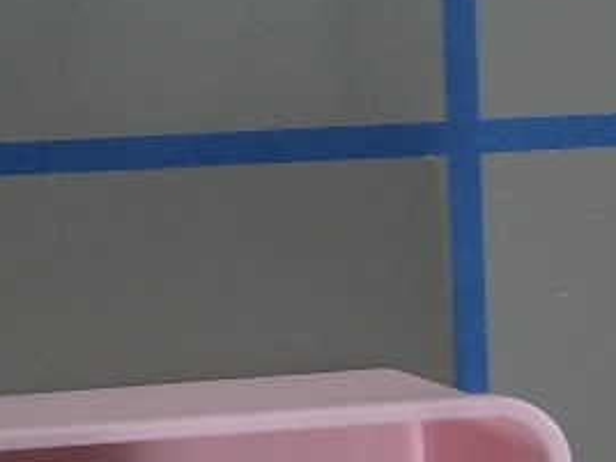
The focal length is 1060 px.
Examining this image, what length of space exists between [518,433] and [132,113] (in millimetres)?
153

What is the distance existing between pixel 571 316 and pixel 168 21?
152 mm

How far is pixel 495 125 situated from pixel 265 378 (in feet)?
0.341

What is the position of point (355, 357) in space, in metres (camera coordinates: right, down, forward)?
(0.014, 0.039, 0.331)

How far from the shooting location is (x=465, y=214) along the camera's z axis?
0.334 metres

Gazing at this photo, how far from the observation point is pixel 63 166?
322 mm

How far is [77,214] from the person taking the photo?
322 mm

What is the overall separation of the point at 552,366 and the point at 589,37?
100 mm

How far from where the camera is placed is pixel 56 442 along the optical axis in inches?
8.76

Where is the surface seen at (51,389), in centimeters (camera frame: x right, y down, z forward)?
(-7.9, 4.9, 32.3)

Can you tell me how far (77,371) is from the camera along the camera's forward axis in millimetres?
323

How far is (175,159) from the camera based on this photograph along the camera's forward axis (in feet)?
1.066

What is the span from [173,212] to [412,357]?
0.281 ft

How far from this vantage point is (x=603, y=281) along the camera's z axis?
1.110 feet

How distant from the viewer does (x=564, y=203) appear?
337 millimetres

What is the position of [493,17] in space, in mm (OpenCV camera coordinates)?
(55, -65, 333)

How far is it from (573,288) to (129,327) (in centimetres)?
13.6

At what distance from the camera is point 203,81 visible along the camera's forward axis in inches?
12.80
